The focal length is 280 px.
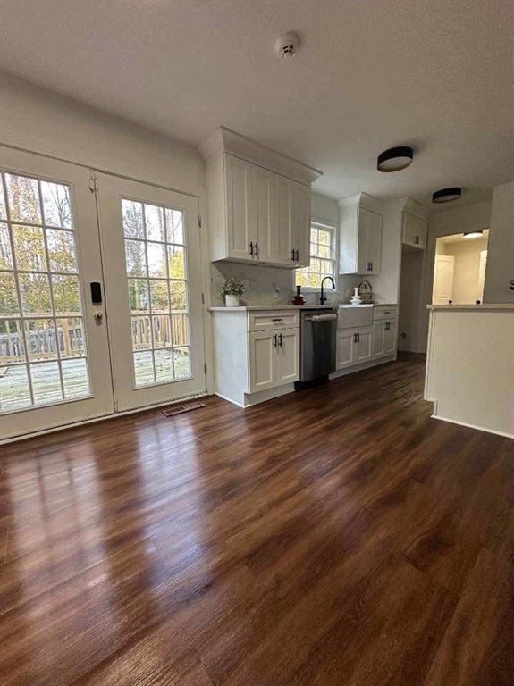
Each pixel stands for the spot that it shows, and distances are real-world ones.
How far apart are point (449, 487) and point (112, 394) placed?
2.54 meters

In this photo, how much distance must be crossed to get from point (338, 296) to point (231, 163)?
8.54 feet

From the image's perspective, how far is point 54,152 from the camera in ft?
6.89

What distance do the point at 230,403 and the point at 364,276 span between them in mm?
3359

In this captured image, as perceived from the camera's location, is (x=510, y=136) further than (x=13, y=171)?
Yes

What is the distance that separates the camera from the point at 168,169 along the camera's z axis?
2.63 m

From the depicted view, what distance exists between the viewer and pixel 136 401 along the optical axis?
2.62 metres

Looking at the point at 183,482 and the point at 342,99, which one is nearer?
the point at 183,482

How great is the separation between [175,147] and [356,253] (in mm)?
2793

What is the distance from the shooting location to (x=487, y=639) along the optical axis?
845 millimetres

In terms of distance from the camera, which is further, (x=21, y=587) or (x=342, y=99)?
(x=342, y=99)

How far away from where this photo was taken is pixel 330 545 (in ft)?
3.88

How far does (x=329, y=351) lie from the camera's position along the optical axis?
344cm

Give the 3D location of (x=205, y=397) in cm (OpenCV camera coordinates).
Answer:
(-56, 59, 304)

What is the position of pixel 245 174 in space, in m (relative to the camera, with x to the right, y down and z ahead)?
(-0.11, -1.64, 2.75)

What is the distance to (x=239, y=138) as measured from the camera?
2.56 metres

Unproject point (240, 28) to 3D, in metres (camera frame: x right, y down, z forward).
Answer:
(-0.10, -1.77, 1.58)

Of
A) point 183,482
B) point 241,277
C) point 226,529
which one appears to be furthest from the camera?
point 241,277

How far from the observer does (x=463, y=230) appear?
4680 mm

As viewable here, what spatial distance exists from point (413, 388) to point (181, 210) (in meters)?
3.17

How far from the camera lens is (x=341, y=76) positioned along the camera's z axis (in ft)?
6.30

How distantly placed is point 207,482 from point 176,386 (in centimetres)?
142

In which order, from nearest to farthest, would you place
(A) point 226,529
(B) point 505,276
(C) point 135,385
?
(A) point 226,529 < (C) point 135,385 < (B) point 505,276
